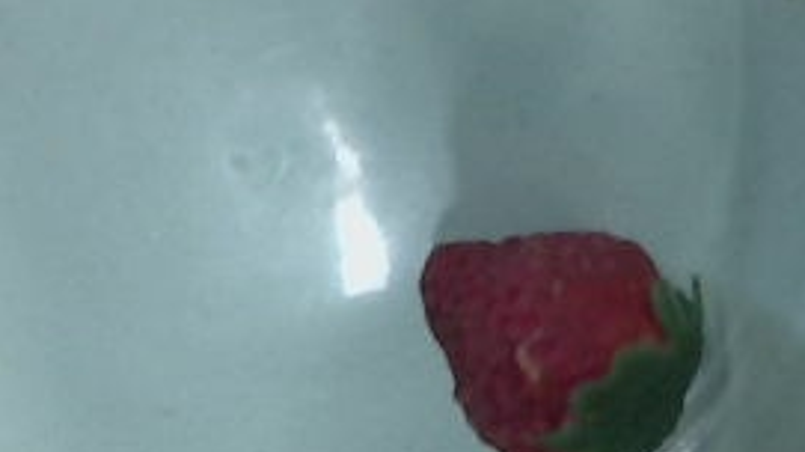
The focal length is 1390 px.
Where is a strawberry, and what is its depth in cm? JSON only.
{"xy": [568, 343], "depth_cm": 16.6}
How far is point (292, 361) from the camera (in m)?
0.192
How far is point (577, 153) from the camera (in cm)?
17.3
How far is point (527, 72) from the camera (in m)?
0.169
